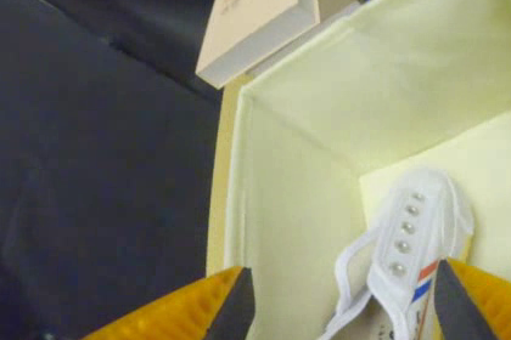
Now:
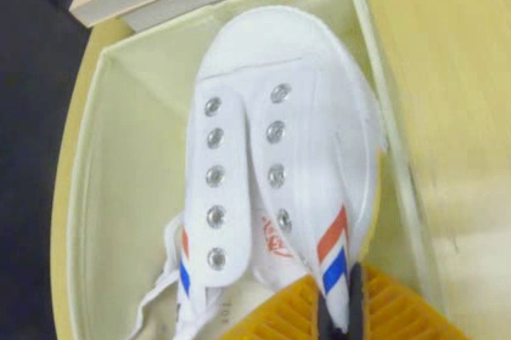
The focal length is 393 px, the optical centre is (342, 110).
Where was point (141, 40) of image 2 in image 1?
[279, 71]
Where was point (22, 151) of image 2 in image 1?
[171, 224]
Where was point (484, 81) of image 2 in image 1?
out of view
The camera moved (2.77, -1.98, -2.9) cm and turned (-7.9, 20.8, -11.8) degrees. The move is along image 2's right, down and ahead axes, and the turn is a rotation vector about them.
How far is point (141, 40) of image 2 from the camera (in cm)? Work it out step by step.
In image 1: (279, 71)
Lens distortion: too large to triangulate
Estimated depth ≈ 26.3 cm
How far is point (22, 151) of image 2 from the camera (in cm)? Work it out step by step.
In image 1: (171, 224)
Lens distortion: too large to triangulate
Estimated depth ≈ 61.0 cm
